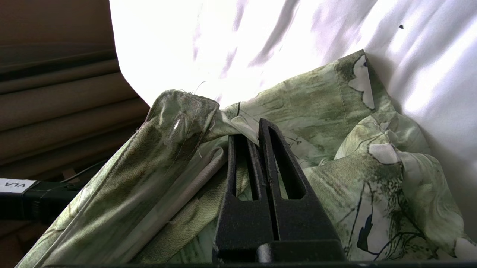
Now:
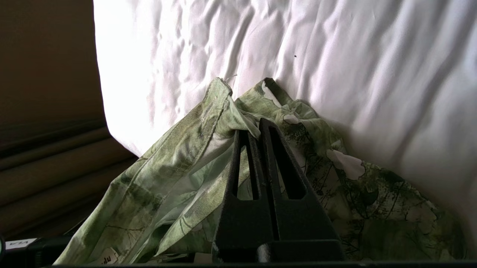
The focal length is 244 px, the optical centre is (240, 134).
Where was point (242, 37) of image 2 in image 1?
out of view
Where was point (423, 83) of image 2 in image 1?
out of view
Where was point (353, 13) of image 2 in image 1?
out of view
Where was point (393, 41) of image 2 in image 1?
out of view
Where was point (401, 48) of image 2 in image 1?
out of view
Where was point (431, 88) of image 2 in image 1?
out of view
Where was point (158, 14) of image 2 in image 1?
out of view
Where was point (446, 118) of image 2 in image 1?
out of view
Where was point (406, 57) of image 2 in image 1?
out of view
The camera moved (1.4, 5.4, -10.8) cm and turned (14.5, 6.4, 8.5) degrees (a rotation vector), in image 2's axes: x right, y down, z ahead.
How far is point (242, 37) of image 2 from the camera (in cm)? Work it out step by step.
Match in image 1: out of view, so can't triangulate
Estimated depth ≈ 34.4 cm
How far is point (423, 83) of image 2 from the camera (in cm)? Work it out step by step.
Match in image 1: out of view, so can't triangulate
Estimated depth ≈ 23.9 cm
